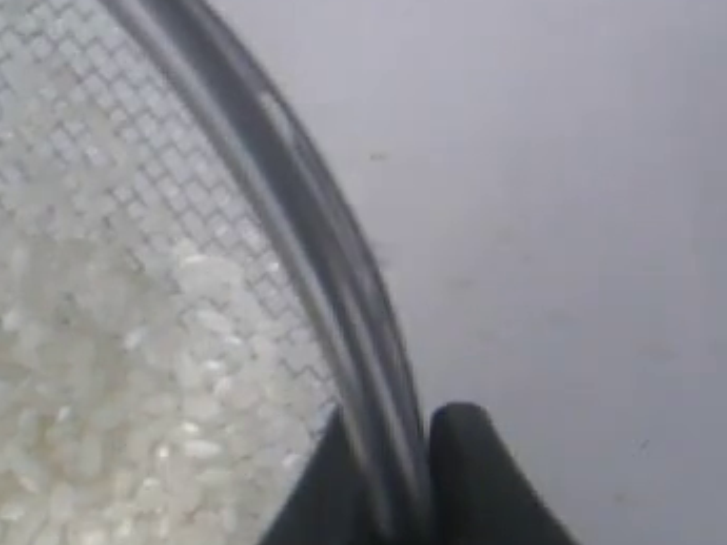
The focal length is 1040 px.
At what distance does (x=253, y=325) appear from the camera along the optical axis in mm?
132

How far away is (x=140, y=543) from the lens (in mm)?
132

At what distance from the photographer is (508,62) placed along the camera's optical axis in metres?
0.22

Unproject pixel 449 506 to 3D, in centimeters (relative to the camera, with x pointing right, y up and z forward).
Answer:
(0.8, -2.1, 9.4)

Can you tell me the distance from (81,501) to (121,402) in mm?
13

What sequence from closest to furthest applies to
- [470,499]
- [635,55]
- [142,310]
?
[470,499] → [142,310] → [635,55]

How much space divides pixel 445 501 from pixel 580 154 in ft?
0.46

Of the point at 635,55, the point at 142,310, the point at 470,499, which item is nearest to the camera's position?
the point at 470,499

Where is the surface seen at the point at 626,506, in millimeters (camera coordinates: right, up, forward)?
(55, -49, 218)

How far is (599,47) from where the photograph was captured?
221 millimetres

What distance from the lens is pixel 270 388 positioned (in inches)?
5.21

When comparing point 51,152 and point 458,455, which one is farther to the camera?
point 51,152

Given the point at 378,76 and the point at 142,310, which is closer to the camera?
the point at 142,310

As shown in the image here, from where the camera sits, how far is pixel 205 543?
0.13 metres

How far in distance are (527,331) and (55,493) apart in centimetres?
11.5

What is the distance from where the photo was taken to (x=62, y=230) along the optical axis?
133 millimetres

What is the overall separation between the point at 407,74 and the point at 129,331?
0.364 ft

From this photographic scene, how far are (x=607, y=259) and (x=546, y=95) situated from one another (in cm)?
3.8

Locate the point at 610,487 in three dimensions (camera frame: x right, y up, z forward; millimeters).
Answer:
(52, -45, 218)

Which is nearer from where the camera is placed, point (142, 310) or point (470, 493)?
point (470, 493)

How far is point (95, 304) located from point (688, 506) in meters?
0.14

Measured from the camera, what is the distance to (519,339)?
0.723ft

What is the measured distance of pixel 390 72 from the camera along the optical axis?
0.22m
